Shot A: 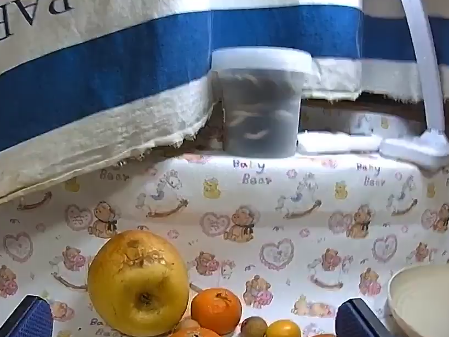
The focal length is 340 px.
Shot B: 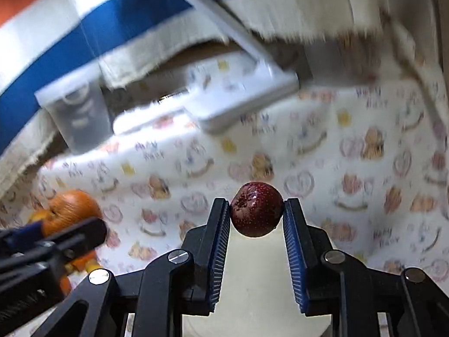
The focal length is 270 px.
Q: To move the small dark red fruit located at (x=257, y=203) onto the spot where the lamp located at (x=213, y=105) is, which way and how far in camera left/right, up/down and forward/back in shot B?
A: left: 1.8 inches, then up: 2.4 inches, then forward: 6.5 inches
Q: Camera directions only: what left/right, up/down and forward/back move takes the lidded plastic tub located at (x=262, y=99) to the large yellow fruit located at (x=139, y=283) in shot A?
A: left: 4.2 inches, then down: 6.2 inches, then back: 2.3 inches
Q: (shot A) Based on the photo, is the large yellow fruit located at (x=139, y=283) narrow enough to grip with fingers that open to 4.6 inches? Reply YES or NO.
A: YES
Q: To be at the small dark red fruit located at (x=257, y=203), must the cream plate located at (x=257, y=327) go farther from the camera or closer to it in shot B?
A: closer
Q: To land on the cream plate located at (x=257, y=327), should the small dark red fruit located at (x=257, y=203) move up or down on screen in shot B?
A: down
